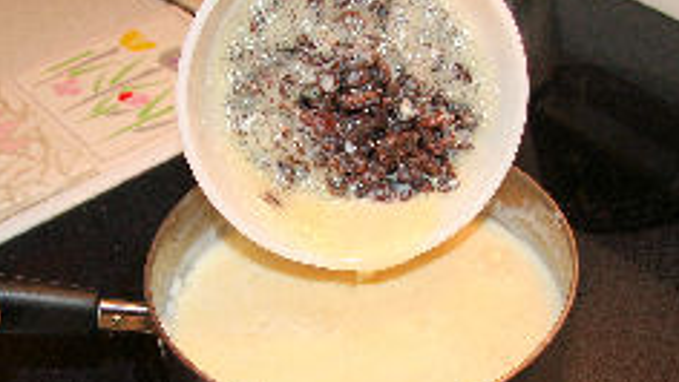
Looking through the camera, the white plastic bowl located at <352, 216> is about 71 centimetres away.
